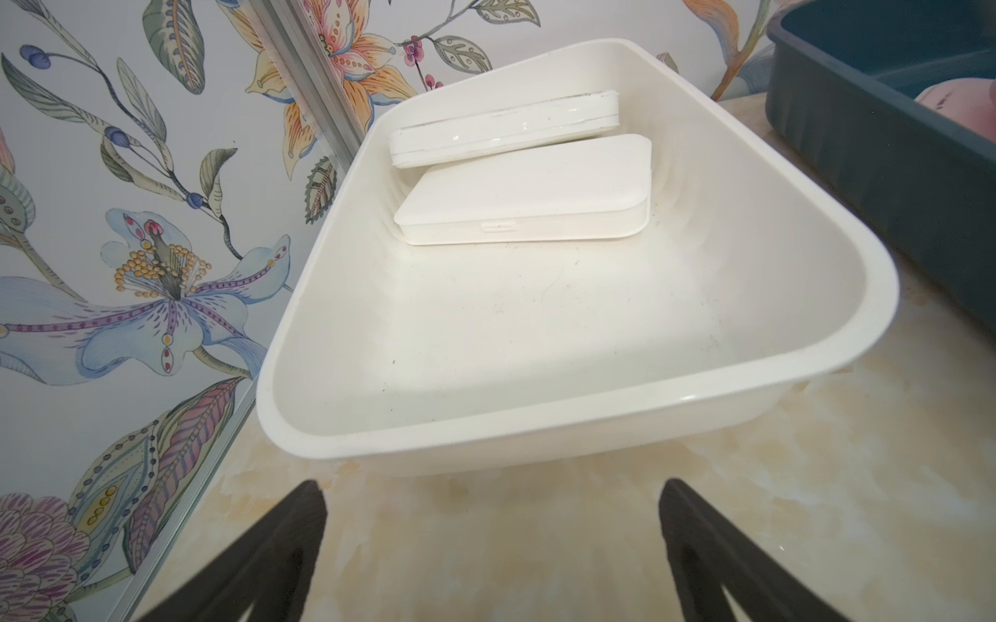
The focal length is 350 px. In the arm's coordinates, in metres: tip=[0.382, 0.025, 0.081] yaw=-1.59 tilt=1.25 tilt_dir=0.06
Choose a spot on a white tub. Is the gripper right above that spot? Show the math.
White tub: at (485, 355)
Where the gripper would land: (535, 558)
Error right in the image ≈ -0.021 m
Error up in the image ≈ 0.098 m
Image right, in the arm's axes = (cos(yaw), sin(yaw)) = (cos(-1.59), sin(-1.59)) = (-0.019, -1.000)
Image up, in the arm's axes = (-sin(yaw), cos(yaw)) = (1.000, -0.019)
Move = error right * image right + error up * image up = -0.021 * (-0.019, -1.000) + 0.098 * (1.000, -0.019) = (0.098, 0.019) m
Goal = tip + move = (0.382, 0.025) + (0.098, 0.019) = (0.480, 0.044) m
Distance to move = sqrt(0.098^2 + 0.019^2) = 0.100 m
Lined up (within 0.02 m)? 0.100 >= 0.02, so no
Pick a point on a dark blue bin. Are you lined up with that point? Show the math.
Dark blue bin: at (859, 53)
Where the gripper would land: (535, 558)
Error right in the image ≈ 0.289 m
Error up in the image ≈ 0.290 m
Image right, in the arm's axes = (cos(yaw), sin(yaw)) = (cos(-1.59), sin(-1.59)) = (-0.019, -1.000)
Image up, in the arm's axes = (-sin(yaw), cos(yaw)) = (1.000, -0.019)
Move = error right * image right + error up * image up = 0.289 * (-0.019, -1.000) + 0.290 * (1.000, -0.019) = (0.285, -0.295) m
Goal = tip + move = (0.382, 0.025) + (0.285, -0.295) = (0.667, -0.270) m
Distance to move = sqrt(0.285^2 + (-0.295)^2) = 0.410 m
Lined up (within 0.02 m)? 0.410 >= 0.02, so no
